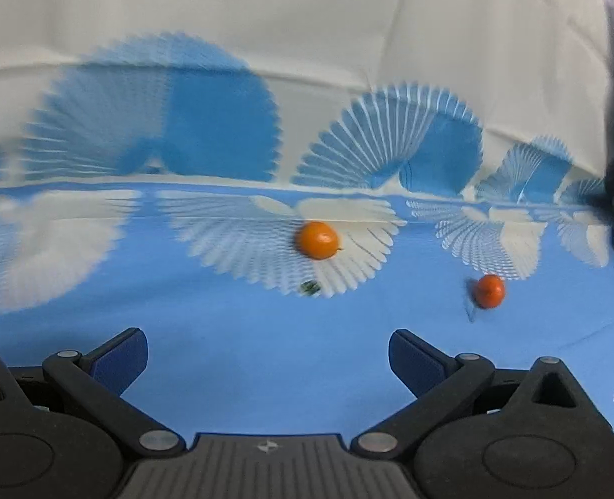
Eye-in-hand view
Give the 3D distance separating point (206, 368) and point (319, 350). 9.9cm
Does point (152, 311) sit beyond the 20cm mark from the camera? Yes
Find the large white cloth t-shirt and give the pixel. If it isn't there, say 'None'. None
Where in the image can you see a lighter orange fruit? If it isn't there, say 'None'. (319, 239)
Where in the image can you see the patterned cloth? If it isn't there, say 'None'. (231, 338)
